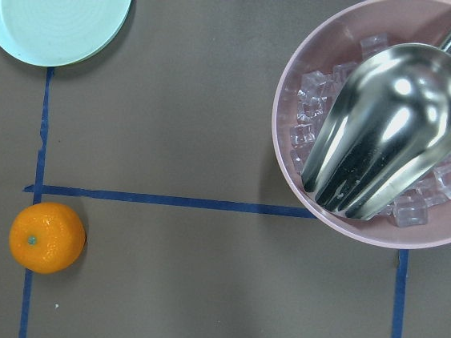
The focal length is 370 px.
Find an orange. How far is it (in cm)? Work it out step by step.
Position in the image: (47, 235)
Edges: (35, 204), (57, 270)
Span in pixels = sqrt((57 - 35)^2 + (270 - 204)^2) = 70 px
Real span ≈ 7.3 cm
Depth = focal length * real span / span in pixels = 370 * 7.3 / 70 = 38.6 cm
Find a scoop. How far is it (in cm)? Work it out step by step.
Position in the image: (385, 132)
Edges: (349, 78), (427, 171)
Span in pixels = sqrt((427 - 349)^2 + (171 - 78)^2) = 121 px
Real span ≈ 9.8 cm
Depth = focal length * real span / span in pixels = 370 * 9.8 / 121 = 30.0 cm
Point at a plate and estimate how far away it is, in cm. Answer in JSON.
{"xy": [42, 32], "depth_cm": 43.6}
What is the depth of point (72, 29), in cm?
43.1
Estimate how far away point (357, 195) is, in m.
0.32
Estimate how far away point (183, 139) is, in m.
0.41
